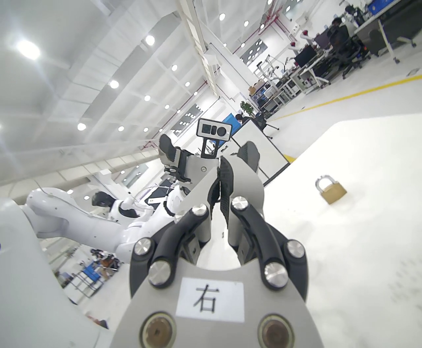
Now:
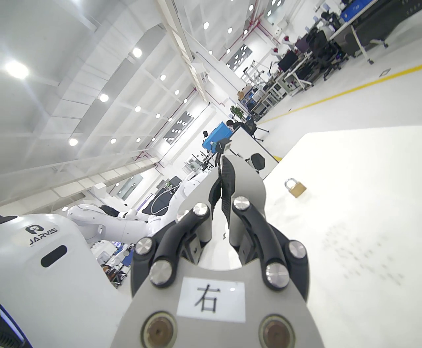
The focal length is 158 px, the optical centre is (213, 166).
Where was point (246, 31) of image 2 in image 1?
[262, 25]
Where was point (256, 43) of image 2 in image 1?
[273, 38]
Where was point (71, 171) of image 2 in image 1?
[78, 156]
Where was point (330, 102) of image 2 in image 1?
[350, 101]
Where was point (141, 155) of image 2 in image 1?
[148, 144]
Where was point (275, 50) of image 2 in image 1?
[292, 44]
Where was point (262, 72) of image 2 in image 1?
[276, 67]
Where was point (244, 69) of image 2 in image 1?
[258, 63]
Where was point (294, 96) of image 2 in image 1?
[309, 94]
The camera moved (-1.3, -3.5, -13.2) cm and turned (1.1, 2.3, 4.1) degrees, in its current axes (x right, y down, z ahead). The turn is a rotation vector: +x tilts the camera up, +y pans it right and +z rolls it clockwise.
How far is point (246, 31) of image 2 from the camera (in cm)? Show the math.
Match in image 1: (262, 25)
Lens distortion: too large to triangulate
Depth ≈ 615.7 cm
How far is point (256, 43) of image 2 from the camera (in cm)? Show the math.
Match in image 1: (273, 38)
Lens distortion: too large to triangulate
Depth ≈ 638.8 cm
